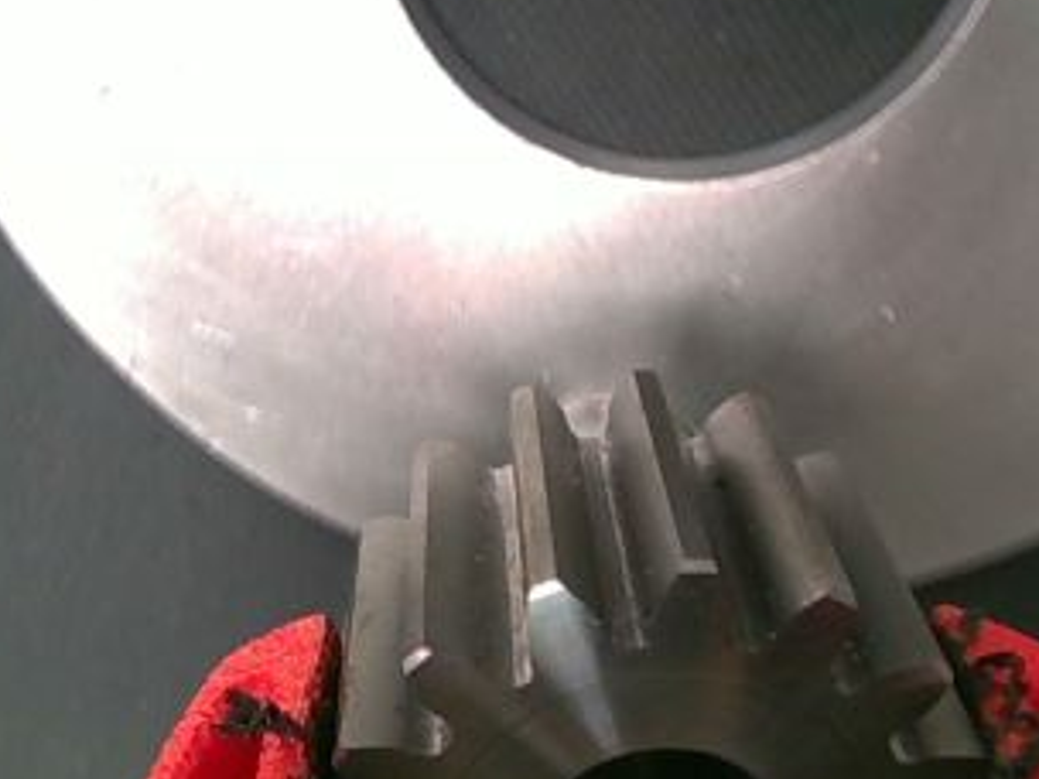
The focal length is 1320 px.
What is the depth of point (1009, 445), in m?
0.125
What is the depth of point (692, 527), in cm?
7.8
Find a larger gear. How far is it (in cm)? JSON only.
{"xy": [657, 729], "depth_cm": 7.9}
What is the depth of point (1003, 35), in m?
0.112
